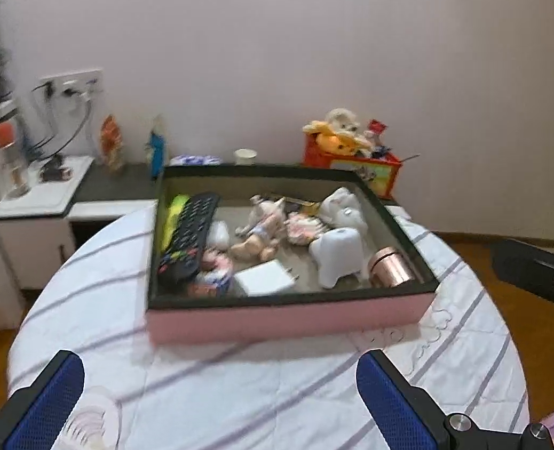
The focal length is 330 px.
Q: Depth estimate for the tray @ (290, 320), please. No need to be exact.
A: Somewhere near 0.27 meters.
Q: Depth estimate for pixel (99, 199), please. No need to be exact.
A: Somewhere near 0.96 meters.
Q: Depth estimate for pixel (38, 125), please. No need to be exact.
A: Somewhere near 0.99 meters.
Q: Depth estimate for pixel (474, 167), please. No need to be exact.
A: Somewhere near 1.57 meters.
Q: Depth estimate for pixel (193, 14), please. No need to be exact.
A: Somewhere near 0.95 meters.
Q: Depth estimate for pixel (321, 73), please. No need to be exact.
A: Somewhere near 1.17 meters.
